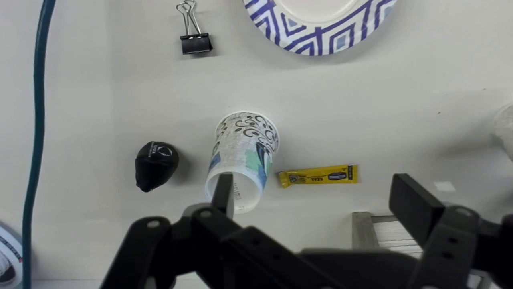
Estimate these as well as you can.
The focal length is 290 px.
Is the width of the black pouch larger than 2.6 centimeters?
yes
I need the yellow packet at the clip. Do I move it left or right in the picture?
left
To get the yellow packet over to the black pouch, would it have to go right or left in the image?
left
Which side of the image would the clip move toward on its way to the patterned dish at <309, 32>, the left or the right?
right
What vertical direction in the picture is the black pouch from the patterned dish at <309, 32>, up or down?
down
